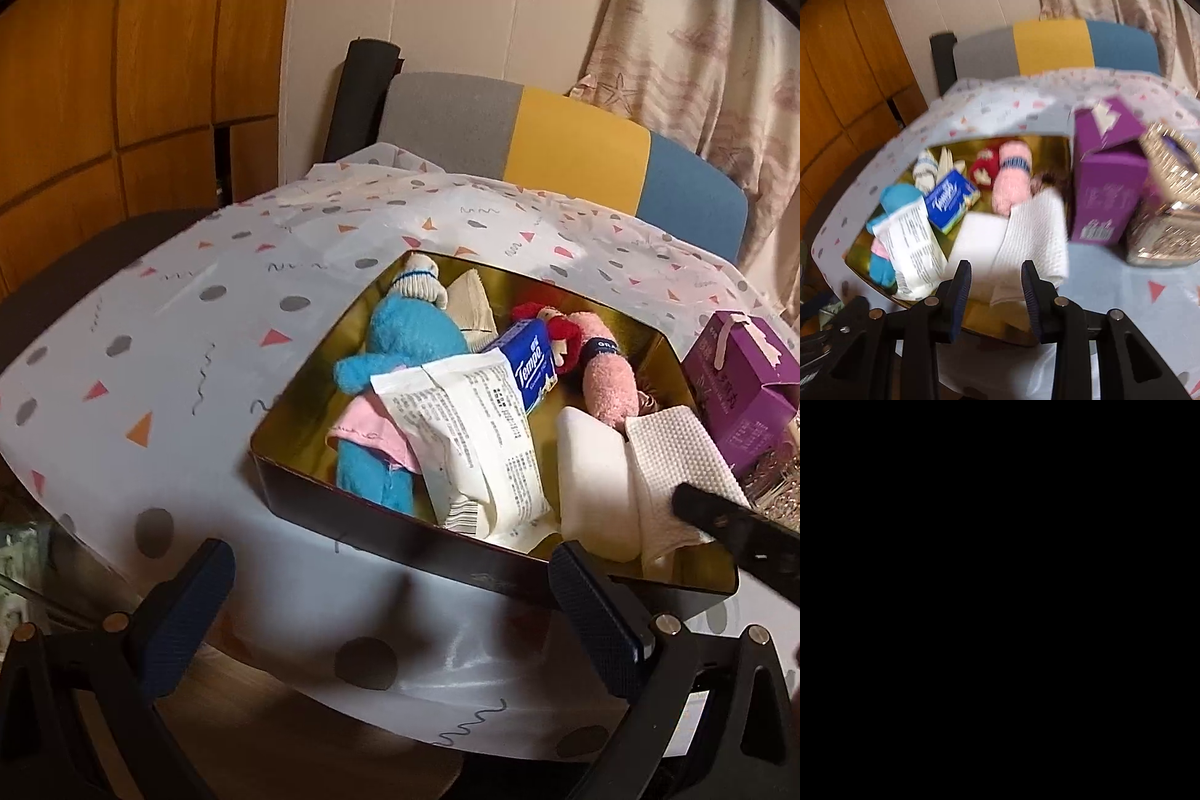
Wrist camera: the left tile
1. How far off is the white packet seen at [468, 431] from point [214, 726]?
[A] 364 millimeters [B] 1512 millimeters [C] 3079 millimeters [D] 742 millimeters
[D]
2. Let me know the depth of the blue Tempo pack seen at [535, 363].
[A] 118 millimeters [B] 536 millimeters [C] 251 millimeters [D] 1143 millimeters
[C]
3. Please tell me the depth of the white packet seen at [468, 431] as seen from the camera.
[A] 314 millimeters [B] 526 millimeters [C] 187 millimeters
[C]
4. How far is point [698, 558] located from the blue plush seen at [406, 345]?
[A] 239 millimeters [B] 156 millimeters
[A]
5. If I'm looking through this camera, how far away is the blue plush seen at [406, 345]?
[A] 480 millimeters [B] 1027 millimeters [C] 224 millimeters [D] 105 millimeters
[C]
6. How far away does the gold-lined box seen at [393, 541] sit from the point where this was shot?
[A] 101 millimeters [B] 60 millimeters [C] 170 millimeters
[C]
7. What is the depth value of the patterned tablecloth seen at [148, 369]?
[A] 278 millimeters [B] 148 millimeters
[A]
